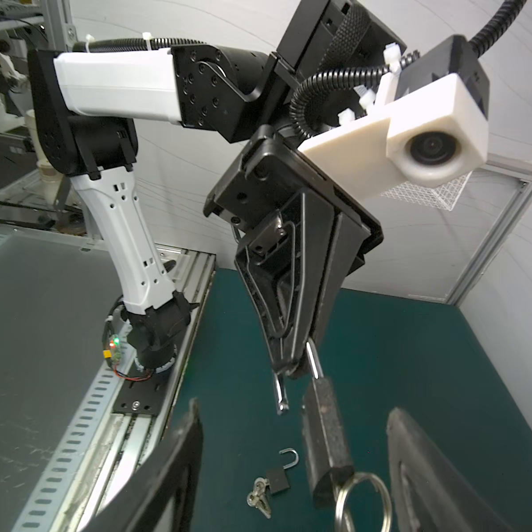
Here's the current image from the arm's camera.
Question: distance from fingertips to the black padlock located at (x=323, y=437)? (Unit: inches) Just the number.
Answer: 0.4

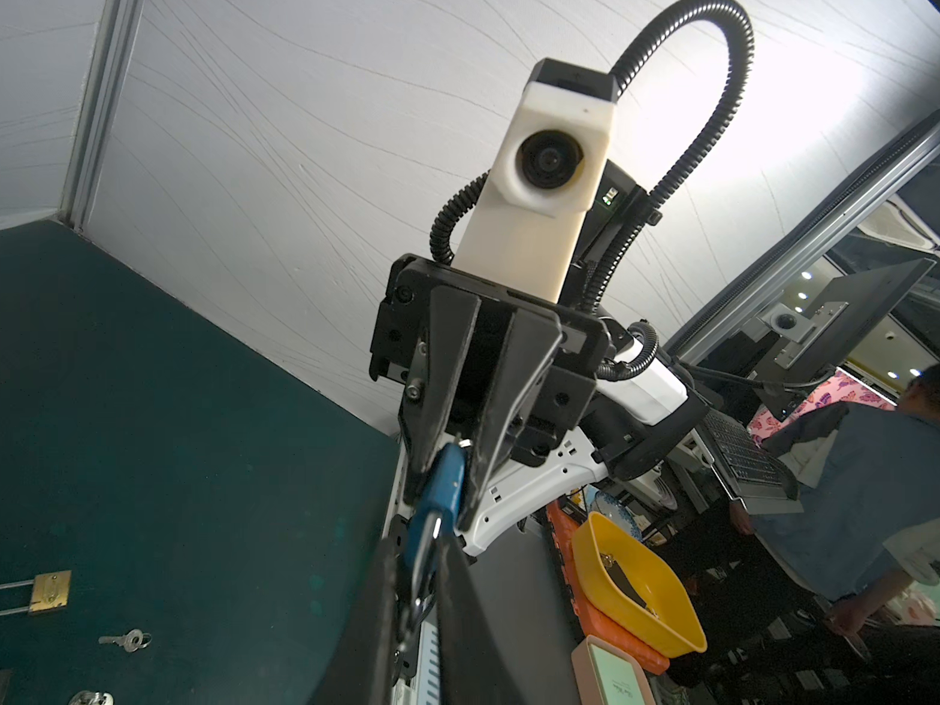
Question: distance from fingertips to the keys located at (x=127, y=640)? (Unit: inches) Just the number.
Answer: 17.5

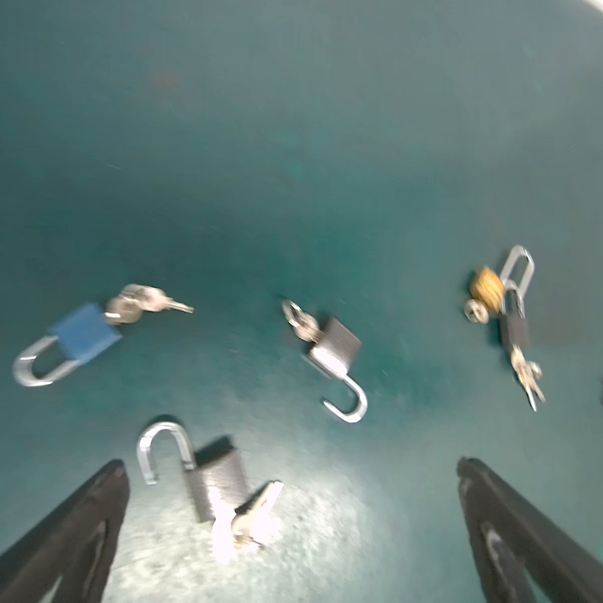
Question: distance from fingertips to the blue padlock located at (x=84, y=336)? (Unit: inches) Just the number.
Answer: 5.7

